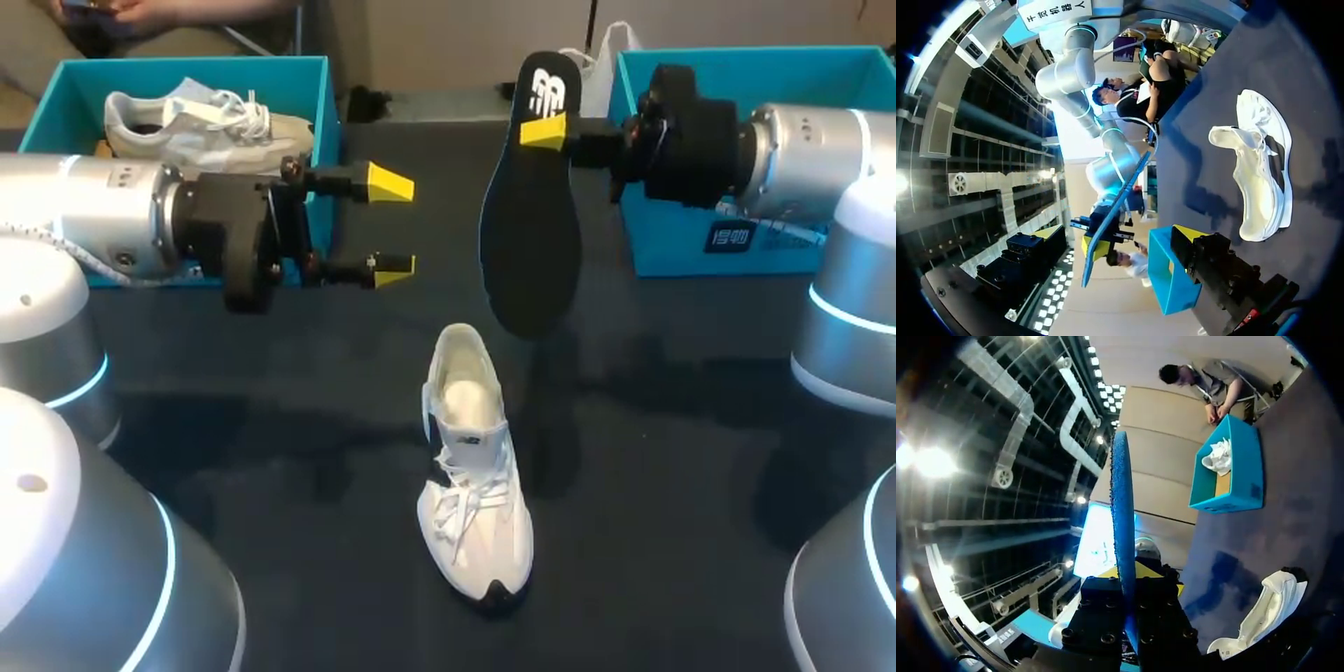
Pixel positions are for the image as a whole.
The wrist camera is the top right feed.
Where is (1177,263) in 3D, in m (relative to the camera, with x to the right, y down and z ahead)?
(0.188, 0.294, 0.378)

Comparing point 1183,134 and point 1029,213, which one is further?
point 1029,213

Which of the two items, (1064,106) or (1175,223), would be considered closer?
(1064,106)

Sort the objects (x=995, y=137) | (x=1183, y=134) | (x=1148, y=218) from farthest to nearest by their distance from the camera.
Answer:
1. (x=995, y=137)
2. (x=1148, y=218)
3. (x=1183, y=134)

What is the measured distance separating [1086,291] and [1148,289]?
95.9 cm

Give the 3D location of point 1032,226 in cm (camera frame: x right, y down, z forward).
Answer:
(-346.0, 217.2, 490.5)

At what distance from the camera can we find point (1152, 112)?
1.222 meters

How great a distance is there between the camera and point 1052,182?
6.647m

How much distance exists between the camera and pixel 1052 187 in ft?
21.942

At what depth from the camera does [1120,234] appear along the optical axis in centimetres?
28.7

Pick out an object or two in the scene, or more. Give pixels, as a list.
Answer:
- shoe (1261, 169)

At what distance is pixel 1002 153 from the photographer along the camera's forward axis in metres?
3.986

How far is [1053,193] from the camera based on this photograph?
672.3 centimetres

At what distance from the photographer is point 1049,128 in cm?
631.3

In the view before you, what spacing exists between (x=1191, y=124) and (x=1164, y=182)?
0.457 metres

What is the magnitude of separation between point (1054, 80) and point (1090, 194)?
2.243m

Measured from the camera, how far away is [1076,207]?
250.8 centimetres

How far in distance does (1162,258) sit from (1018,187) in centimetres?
563.2
